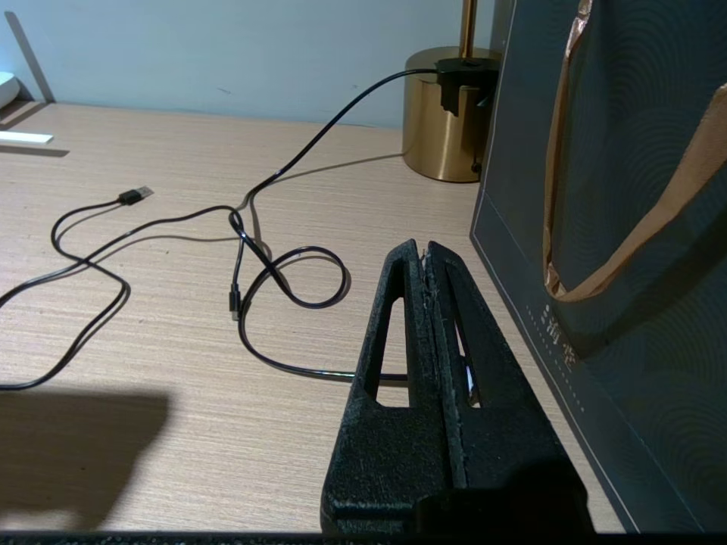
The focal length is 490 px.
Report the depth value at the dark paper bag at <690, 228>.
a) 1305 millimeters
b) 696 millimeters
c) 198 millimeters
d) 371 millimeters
c) 198 millimeters
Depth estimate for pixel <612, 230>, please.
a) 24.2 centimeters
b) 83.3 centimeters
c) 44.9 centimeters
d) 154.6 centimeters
a) 24.2 centimeters
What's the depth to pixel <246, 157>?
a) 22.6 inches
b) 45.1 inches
a) 22.6 inches
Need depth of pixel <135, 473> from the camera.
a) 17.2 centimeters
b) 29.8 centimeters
b) 29.8 centimeters
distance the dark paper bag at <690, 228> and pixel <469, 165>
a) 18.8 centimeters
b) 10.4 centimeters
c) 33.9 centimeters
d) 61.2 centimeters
c) 33.9 centimeters
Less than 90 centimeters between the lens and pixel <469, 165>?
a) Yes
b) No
a) Yes
